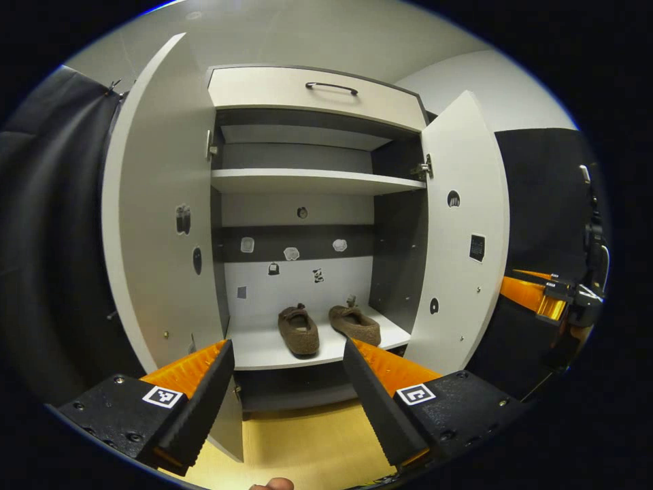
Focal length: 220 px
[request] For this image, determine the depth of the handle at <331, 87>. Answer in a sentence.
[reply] That's 365 mm.
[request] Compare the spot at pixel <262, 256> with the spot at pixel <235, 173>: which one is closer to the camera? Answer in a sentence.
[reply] The nearer one is the spot at pixel <235, 173>.
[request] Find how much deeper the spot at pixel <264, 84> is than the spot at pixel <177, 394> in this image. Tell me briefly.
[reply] Roughly 271 mm farther from the camera.
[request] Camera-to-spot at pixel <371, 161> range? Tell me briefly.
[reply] Around 706 mm.
